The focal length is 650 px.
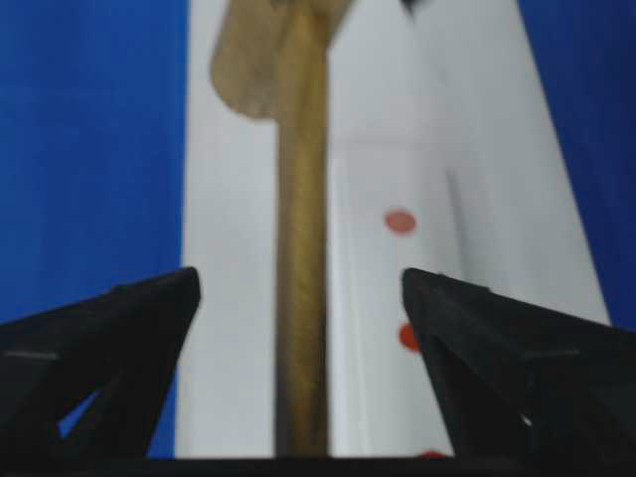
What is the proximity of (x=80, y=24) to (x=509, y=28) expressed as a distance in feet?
0.923

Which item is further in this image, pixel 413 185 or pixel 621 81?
pixel 621 81

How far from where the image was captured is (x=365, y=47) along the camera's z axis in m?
0.412

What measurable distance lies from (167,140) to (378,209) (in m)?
0.128

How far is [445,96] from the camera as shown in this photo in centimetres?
40.3

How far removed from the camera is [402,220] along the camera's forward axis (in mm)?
335

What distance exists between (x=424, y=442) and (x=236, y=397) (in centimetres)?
8.9

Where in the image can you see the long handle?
(300, 279)

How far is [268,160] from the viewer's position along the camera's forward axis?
0.364 meters

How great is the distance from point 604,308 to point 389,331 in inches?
5.17

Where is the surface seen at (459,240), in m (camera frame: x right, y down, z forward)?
(0.080, -0.004, 0.357)

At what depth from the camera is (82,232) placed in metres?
0.337

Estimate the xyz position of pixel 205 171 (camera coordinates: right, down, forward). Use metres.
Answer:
(-0.060, -0.042, 0.357)

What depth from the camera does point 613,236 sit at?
37.6cm

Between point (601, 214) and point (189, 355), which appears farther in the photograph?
point (601, 214)

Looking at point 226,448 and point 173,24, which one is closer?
point 226,448

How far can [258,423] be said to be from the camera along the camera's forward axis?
0.985ft

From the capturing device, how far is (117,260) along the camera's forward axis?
0.333 m
